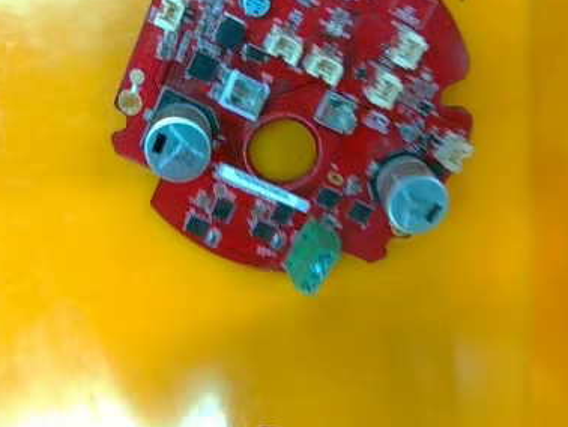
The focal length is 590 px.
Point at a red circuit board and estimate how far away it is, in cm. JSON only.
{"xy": [356, 23], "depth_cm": 14.4}
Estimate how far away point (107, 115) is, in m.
0.159
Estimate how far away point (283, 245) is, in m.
0.176
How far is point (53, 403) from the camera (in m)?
0.193
